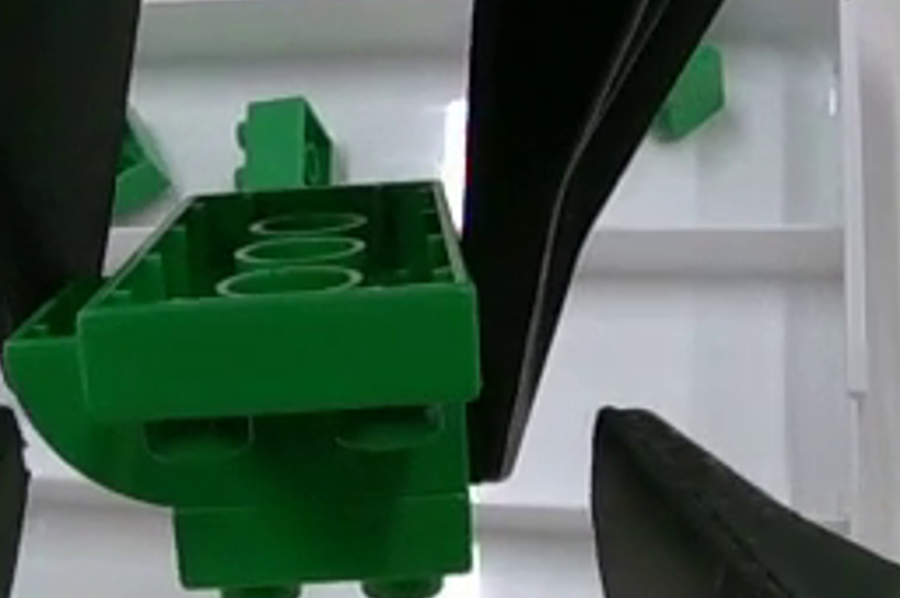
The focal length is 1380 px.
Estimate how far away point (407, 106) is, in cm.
45.6
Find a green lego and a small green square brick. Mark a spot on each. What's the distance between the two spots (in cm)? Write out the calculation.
Green lego: pixel (281, 138), depth ≈ 42.5 cm
Small green square brick: pixel (702, 113), depth ≈ 42.1 cm
Difference across the image ≈ 12.9 cm
Depth difference = 42.5 - 42.1 = 0.4 cm
Total distance = √(difference across the image² + depth difference²) = √(12.9² + 0.4²) = 12.9 cm
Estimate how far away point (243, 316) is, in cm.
11.2
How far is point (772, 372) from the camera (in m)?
0.390
